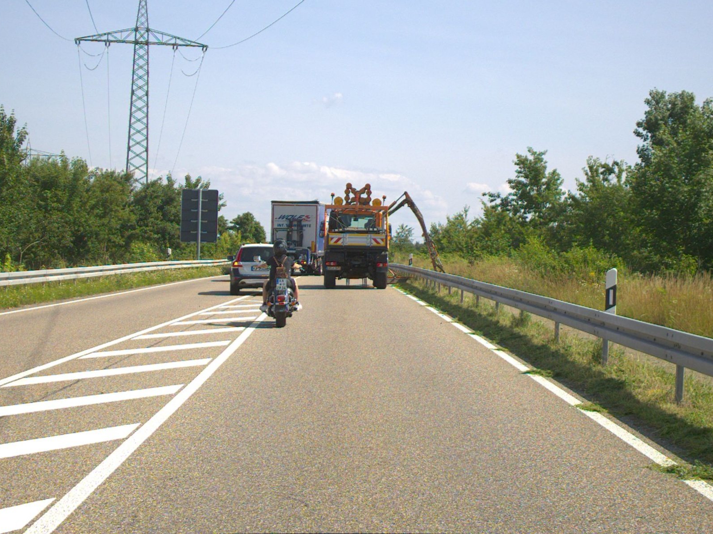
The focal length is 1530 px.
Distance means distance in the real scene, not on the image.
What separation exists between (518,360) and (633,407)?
608 cm

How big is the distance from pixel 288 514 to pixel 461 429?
4407 mm

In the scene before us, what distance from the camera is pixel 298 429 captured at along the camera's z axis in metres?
12.5

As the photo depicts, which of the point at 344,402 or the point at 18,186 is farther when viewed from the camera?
the point at 18,186

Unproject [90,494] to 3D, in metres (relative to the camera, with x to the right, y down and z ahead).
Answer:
(-1.61, 1.36, 9.18)

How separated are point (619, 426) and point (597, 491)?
352 centimetres

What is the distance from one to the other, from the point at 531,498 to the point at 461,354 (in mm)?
11810

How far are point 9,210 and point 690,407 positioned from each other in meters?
53.0

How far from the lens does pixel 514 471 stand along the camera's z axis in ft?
33.9

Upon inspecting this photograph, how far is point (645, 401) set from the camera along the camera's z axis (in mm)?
14527

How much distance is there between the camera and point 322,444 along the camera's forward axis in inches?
455

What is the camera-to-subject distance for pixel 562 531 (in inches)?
323

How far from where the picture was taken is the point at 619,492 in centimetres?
956

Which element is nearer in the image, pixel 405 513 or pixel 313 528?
pixel 313 528

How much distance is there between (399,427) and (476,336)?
41.7ft

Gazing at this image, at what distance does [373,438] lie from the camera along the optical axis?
11918 millimetres

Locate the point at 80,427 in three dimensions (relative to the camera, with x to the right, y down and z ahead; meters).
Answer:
(-2.25, 1.30, 12.38)

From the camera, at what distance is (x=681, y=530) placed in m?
8.32

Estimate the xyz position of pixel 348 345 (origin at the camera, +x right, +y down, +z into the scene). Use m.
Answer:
(-0.12, 1.16, 22.63)

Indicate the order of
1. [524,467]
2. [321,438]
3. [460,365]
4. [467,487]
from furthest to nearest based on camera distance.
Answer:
[460,365]
[321,438]
[524,467]
[467,487]

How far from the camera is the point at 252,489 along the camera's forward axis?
30.9 feet

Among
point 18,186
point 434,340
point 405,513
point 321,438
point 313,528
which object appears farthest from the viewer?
point 18,186
